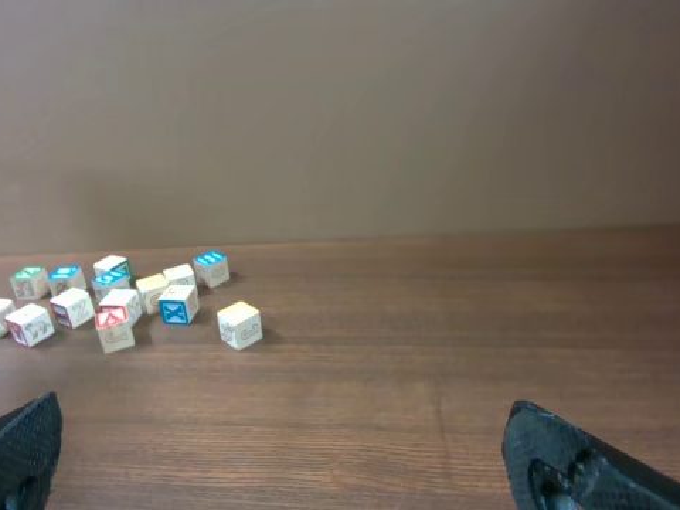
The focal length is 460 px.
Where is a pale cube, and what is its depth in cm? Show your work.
Pixel: (30, 278)
Edge pixels: (12, 283), (47, 283)
Size in pixels = 47 - 12 = 35 px
Physical size: about 4.0 cm
Distance = focal length * physical size / size in pixels = 460 * 4.0 / 35 = 52.6 cm
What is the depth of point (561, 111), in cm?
53.0
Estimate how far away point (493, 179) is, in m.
0.574
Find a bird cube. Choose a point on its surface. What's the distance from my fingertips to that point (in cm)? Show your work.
Where the fingertips would meet: at (282, 422), depth: about 9.5 cm
Bird cube: at (30, 326), depth: about 45.4 cm
Ahead = object depth - fingertip depth = 45.4 - 9.5 = 35.9 cm
Right of the fingertips: about -25.1 cm
Down from the fingertips: about 3.8 cm
Total distance = sqrt(ahead^2 + right^2 + down^2) = sqrt(35.9^2 + (-25.1)^2 + 3.8^2) = 44.0 cm
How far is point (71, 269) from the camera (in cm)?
53.8
